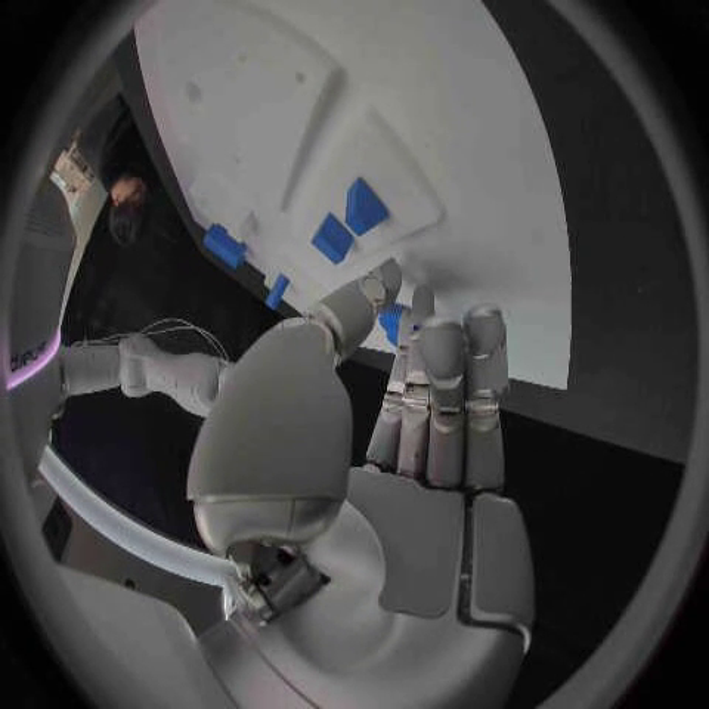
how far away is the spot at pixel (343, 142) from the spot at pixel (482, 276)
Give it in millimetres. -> 98 millimetres.
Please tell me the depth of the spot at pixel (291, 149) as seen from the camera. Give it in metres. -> 0.088 metres.
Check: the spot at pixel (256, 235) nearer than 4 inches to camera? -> No.
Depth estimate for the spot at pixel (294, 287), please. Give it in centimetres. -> 28.0 centimetres.
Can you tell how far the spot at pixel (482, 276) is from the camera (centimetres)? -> 10.5 centimetres.
